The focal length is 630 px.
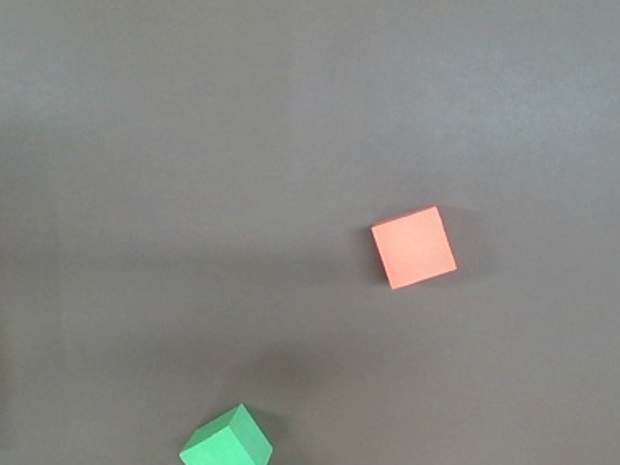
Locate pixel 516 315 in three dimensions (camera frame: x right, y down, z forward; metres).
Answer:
(0.208, 0.083, 0.616)

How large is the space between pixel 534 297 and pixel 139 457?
453 millimetres

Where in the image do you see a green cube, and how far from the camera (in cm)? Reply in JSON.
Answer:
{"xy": [227, 452], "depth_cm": 60.8}

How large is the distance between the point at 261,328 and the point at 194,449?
135 mm

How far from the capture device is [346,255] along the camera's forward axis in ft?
2.08

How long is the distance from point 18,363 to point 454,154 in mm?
502

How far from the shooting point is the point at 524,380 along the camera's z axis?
0.62 m

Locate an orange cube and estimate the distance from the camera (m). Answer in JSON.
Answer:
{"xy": [413, 247], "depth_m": 0.565}

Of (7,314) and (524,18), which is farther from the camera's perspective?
(7,314)

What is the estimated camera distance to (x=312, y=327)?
2.115 ft

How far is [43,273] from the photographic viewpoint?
0.68m

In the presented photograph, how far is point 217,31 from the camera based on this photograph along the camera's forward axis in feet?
2.06

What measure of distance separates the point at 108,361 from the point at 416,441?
1.099 feet

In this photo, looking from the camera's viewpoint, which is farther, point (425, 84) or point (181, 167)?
point (181, 167)

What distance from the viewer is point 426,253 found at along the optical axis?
1.851 ft

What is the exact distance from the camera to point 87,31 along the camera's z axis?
644 mm

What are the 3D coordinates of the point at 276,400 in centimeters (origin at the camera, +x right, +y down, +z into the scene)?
(-3.5, 17.7, 65.8)

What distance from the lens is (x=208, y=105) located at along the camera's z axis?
636 mm
